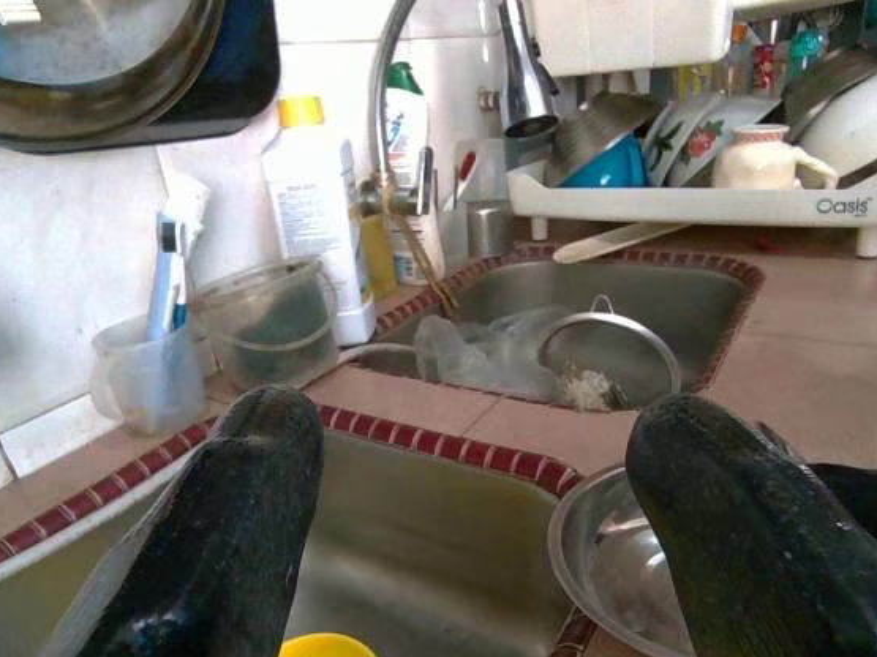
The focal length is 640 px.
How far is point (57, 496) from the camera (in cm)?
44.2
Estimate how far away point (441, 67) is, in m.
0.83
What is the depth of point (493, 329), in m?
0.83
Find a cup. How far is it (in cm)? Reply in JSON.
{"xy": [146, 382], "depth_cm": 48.0}
